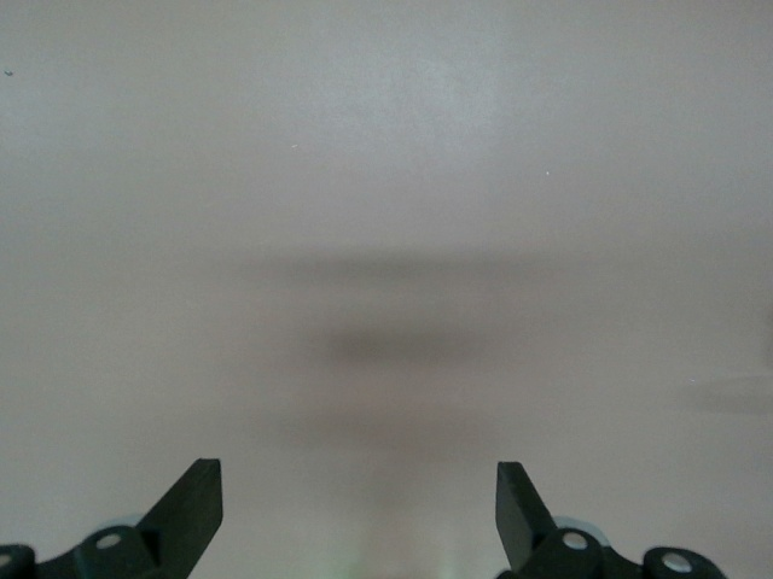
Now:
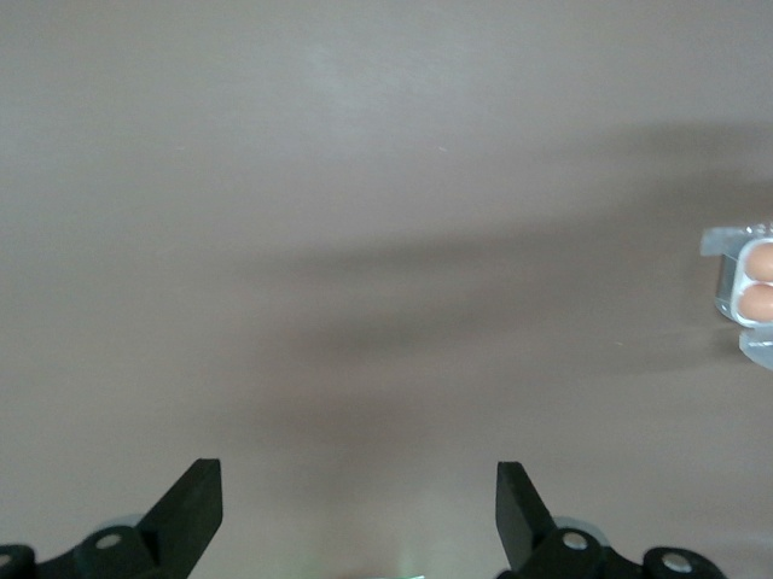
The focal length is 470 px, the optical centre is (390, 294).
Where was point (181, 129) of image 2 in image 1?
[295, 126]
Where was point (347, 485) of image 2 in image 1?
[401, 489]
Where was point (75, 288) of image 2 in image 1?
[167, 268]
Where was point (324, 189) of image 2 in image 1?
[424, 198]
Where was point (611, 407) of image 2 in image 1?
[674, 440]
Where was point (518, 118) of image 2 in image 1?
[623, 148]
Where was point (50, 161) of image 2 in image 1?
[164, 143]
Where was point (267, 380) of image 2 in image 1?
[339, 377]
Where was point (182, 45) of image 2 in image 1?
[309, 46]
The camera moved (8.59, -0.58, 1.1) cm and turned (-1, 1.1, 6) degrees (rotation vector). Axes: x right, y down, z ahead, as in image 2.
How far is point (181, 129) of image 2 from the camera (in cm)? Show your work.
Match in image 1: (295, 126)
Lens distortion: small
Corrected for the turn = (295, 126) rotated by (1, -1.1, -6) degrees = (267, 127)
Shift in x = 267 − 181 = 86 px
Pixels from centre = 267 − 390 = -123 px
Depth = (focal length × move right − pixels from centre × move ahead) ÷ shift = (470 × 8.59 − (-123) × 1.1) ÷ 86 = (4037.3 − (-135.3)) ÷ 86 = 4172.6 ÷ 86 = 48.5 cm
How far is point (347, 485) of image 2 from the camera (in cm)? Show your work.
Match in image 1: (401, 489)
Lens distortion: small
Corrected for the turn = (401, 489) rotated by (1, -1.1, -6) degrees = (412, 478)
Shift in x = 412 − 347 = 65 px
Pixels from centre = 412 − 390 = 22 px
Depth = (focal length × move right − pixels from centre × move ahead) ÷ shift = (470 × 8.59 − 22 × 1.1) ÷ 65 = (4037.3 − 24.2) ÷ 65 = 4013.1 ÷ 65 = 61.7 cm
